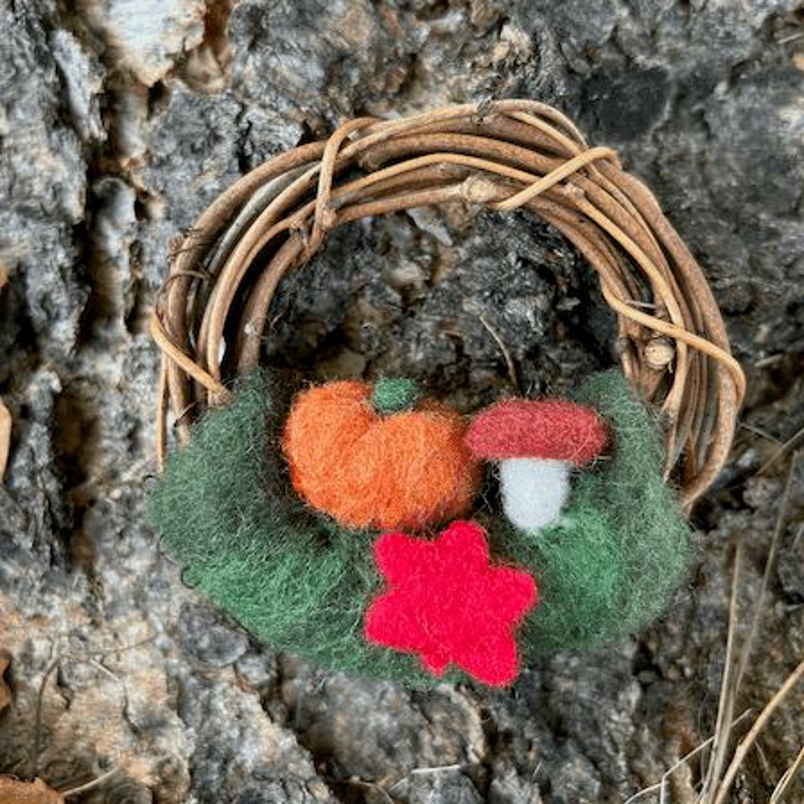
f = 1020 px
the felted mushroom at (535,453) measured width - 2.0 centimeters
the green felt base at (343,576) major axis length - 8.8 centimeters
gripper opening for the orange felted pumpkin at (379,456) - 3.2 centimeters
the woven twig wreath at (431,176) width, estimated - 9.5 centimeters
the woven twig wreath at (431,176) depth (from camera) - 17.0 centimeters
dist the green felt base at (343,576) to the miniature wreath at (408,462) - 2.3 centimeters
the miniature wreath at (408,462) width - 9.7 centimeters
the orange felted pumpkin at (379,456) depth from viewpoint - 16.2 centimeters
